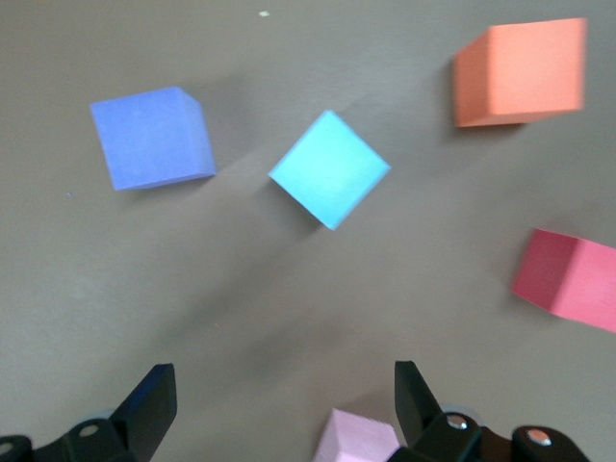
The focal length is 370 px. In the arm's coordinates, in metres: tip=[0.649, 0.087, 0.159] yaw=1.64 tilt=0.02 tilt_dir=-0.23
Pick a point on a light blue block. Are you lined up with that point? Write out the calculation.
Light blue block: at (330, 168)
Spot straight below the gripper: (297, 274)
Gap right in the image: about 0.026 m
Gap up in the image: about 0.089 m
Image right, in the arm's axes = (cos(yaw), sin(yaw)) = (cos(1.64), sin(1.64)) = (-0.069, 0.998)
Image up, in the arm's axes = (-sin(yaw), cos(yaw)) = (-0.998, -0.069)
Move = gap right * image right + gap up * image up = 0.026 * (-0.069, 0.998) + 0.089 * (-0.998, -0.069) = (-0.091, 0.020) m
Target = tip + move = (0.649, 0.087) + (-0.091, 0.020) = (0.558, 0.107) m
Length of the move = sqrt((-0.091)^2 + 0.020^2) = 0.093 m
Lined up (within 0.02 m)? 0.093 >= 0.02, so no
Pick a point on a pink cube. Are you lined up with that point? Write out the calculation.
Pink cube: at (565, 276)
Spot straight below the gripper: (297, 274)
Gap right in the image: about 0.207 m
Gap up in the image: about 0.007 m
Image right, in the arm's axes = (cos(yaw), sin(yaw)) = (cos(1.64), sin(1.64)) = (-0.069, 0.998)
Image up, in the arm's axes = (-sin(yaw), cos(yaw)) = (-0.998, -0.069)
Move = gap right * image right + gap up * image up = 0.207 * (-0.069, 0.998) + 0.007 * (-0.998, -0.069) = (-0.021, 0.206) m
Target = tip + move = (0.649, 0.087) + (-0.021, 0.206) = (0.628, 0.293) m
Length of the move = sqrt((-0.021)^2 + 0.206^2) = 0.207 m
Lined up (within 0.02 m)? 0.207 >= 0.02, so no
